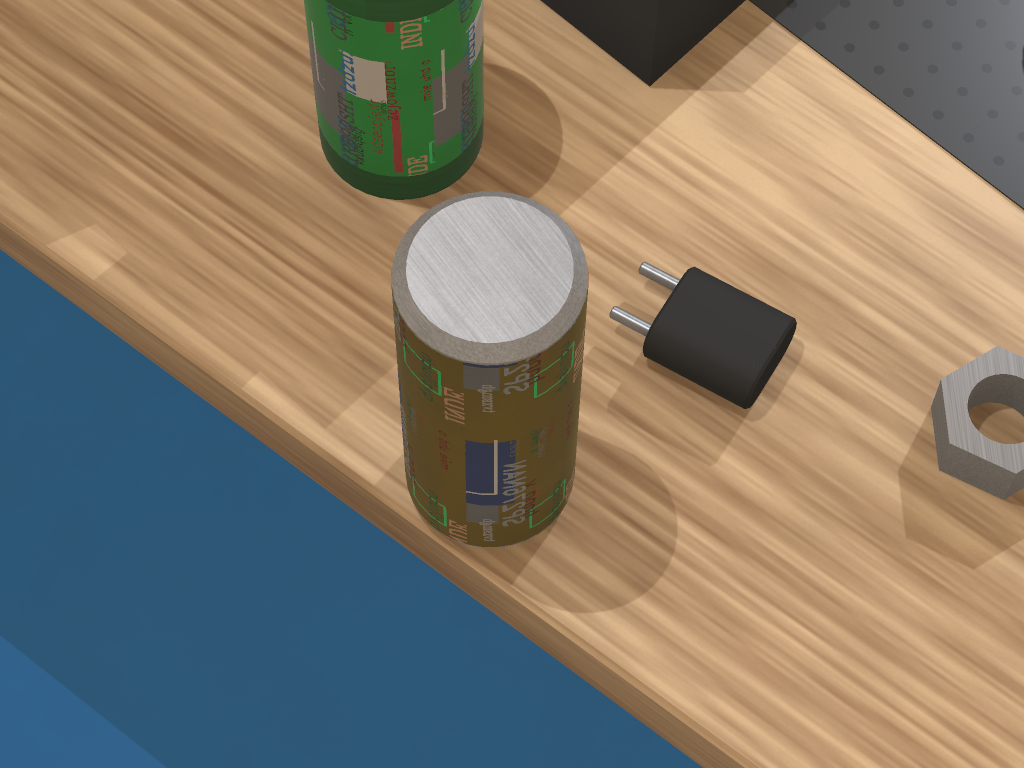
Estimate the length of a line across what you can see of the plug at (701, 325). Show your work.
Physical span ~ 3.3 cm
Endpoints: (676, 372), (724, 282)
Span in the image = sqrt((724 - 676)**2 + (372 - 282)**2) = 102 px
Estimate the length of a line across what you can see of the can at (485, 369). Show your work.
Physical span ~ 5.1 cm
Endpoints: (398, 369), (581, 369)
Span in the image = 581 - 398 = 183 px
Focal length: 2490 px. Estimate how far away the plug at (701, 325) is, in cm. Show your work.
Depth = focal length * physical span / span in the image = 2490 * 3.3 / 102 = 80.6 cm
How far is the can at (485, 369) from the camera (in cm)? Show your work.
Depth = focal length * physical span / span in the image = 2490 * 5.1 / 183 = 69.4 cm
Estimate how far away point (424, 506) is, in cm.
76.5
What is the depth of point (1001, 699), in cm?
75.4
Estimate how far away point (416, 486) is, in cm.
75.9
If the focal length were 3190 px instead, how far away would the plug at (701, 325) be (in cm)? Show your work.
Depth = focal length * physical span / span in the image = 3190 * 3.3 / 102 = 103.2 cm
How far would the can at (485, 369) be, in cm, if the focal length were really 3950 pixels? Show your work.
Depth = focal length * physical span / span in the image = 3950 * 5.1 / 183 = 110.1 cm
